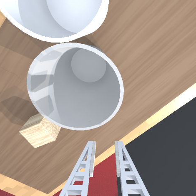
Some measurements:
Comparing how far the cup @ <75, 86> and pixel <44, 56> are from the camera, the nearer is pixel <44, 56>.
As the crow flies, the block @ <39, 131> to the cup @ <75, 86> is 3.5 inches.
In this image, the depth of the block @ <39, 131> is roughly 8.5 inches.
Pixel <78, 120> and pixel <36, 137> sit about 4.5 inches from each other.
The camera sees pixel <34, 192> at a depth of 14.2 inches.
In terms of distance to the camera, between pixel <103, 129> and pixel <78, 120> the larger belongs to pixel <103, 129>.
The photo places pixel <78, 89> at a depth of 7.5 inches.
In the real scene, pixel <78, 89> and pixel <34, 192> are separated by 12.9 inches, point to point.
